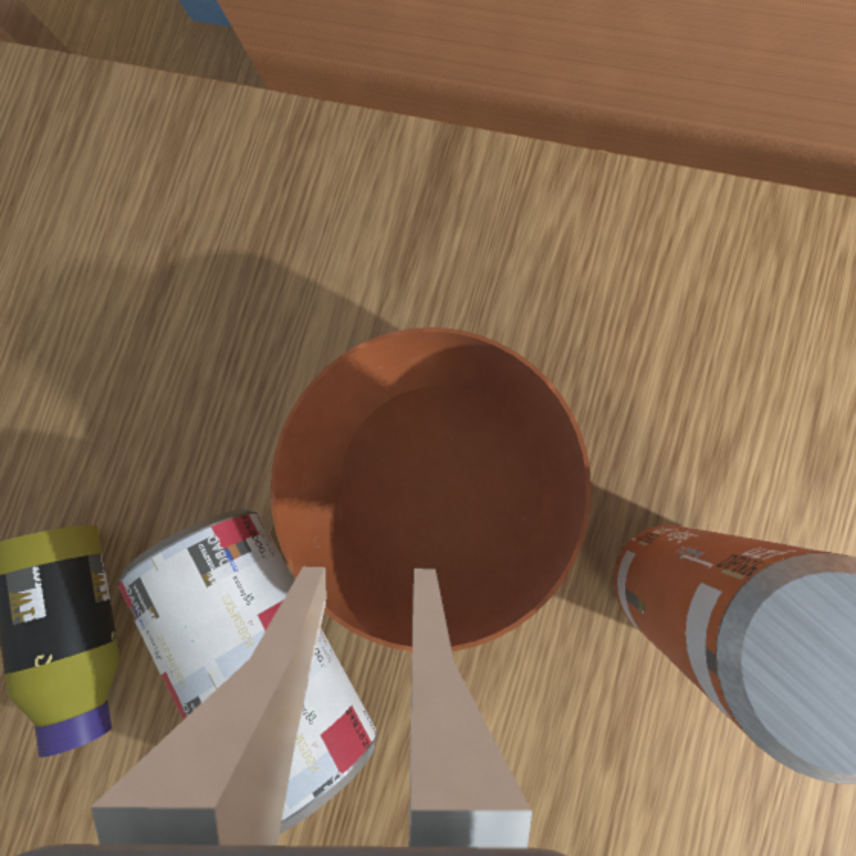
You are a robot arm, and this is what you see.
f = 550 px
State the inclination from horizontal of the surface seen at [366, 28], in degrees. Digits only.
90
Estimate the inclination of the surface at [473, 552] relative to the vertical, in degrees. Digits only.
90
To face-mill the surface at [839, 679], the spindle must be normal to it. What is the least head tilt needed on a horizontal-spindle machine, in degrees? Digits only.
90
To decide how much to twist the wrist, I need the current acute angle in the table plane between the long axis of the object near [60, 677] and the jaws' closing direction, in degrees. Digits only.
74
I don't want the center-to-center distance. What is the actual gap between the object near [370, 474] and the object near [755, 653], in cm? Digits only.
2.6
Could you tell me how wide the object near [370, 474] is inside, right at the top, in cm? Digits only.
12.7
